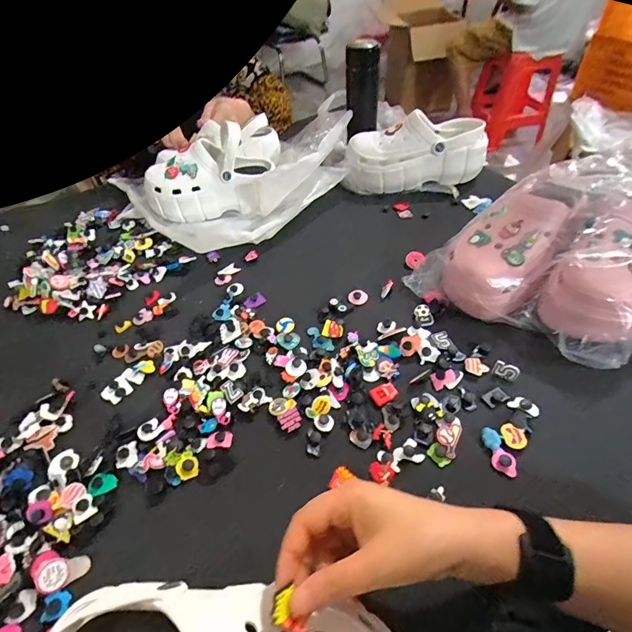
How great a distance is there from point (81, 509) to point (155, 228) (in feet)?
1.47

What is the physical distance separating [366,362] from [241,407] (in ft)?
0.51

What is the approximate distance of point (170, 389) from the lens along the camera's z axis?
445mm

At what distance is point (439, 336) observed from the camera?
0.47m

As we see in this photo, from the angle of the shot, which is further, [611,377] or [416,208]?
[416,208]

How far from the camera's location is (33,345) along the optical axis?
0.53 metres

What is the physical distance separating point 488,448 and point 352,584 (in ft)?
0.71

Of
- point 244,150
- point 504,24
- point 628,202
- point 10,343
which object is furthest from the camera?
point 504,24

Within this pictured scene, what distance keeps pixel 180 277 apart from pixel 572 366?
0.54m

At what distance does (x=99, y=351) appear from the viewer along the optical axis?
504 millimetres

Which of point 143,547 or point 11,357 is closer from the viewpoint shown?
point 143,547

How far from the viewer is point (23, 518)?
36.2 cm

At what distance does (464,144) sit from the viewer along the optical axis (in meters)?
0.64

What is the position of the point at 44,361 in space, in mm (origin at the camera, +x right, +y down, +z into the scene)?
(-368, 62, 505)

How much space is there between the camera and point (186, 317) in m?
0.53

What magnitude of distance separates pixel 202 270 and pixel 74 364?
22.0 centimetres

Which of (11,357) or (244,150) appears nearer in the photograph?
(11,357)

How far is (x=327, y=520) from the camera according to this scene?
0.25m

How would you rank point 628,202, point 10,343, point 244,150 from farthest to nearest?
point 244,150
point 10,343
point 628,202

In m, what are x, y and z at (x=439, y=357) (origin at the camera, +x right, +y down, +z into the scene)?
(0.148, 0.049, 0.444)

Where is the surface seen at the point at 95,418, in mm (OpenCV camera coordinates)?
(-259, 121, 439)

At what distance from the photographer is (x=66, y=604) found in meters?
0.32

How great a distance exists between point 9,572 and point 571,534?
18.27 inches
